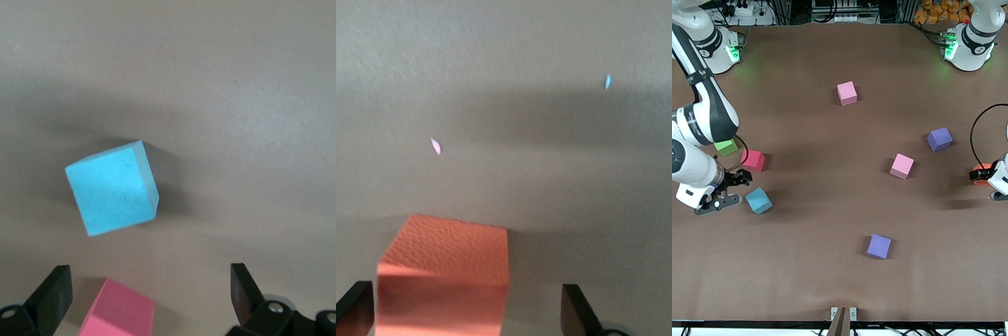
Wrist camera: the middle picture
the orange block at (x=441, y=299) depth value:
14.2 cm.
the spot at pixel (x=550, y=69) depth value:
17.4 cm.
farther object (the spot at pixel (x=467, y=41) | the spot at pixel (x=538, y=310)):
The spot at pixel (x=538, y=310).
